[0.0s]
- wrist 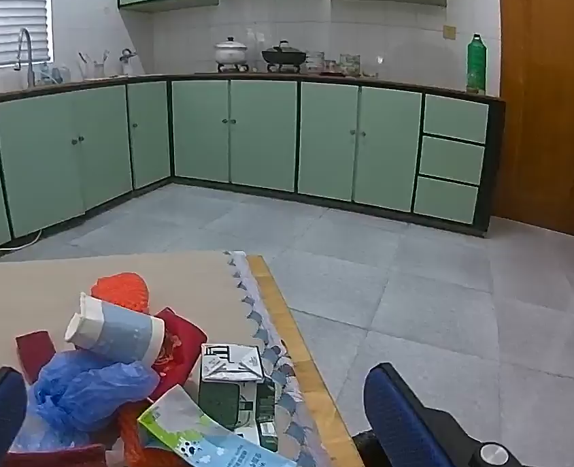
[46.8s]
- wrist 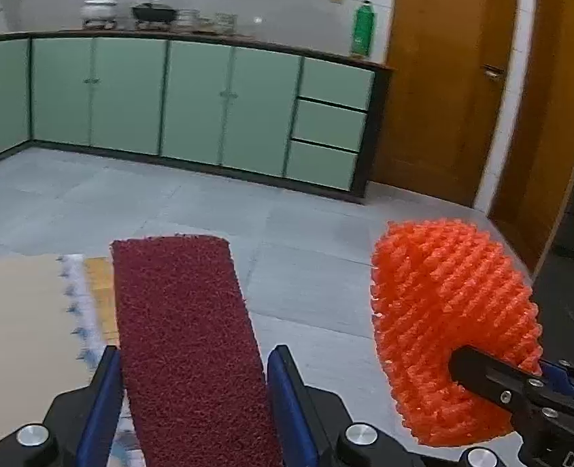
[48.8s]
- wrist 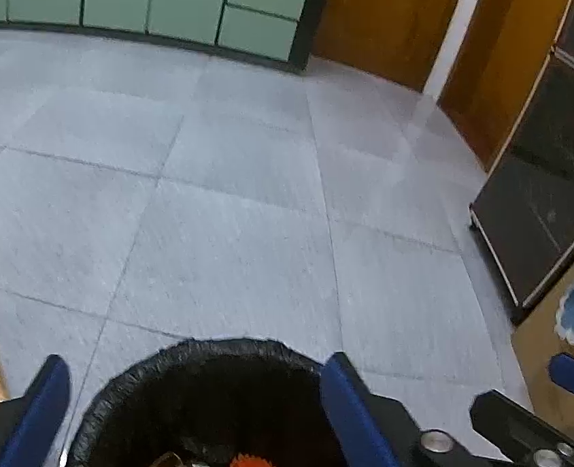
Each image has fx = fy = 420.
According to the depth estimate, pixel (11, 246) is 0.76 meters from the camera.
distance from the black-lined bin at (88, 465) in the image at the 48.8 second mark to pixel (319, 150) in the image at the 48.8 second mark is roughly 1.36 meters
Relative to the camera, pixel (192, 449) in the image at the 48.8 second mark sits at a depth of 0.47 meters.
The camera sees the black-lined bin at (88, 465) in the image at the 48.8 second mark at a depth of 0.29 meters.
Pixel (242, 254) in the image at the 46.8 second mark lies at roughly 1.61 meters from the camera.
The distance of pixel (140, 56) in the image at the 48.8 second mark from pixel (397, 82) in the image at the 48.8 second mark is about 1.70 meters.
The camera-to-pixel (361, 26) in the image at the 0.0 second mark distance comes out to 2.57 meters.
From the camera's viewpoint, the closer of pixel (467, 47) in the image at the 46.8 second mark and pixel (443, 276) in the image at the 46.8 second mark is pixel (443, 276) in the image at the 46.8 second mark.
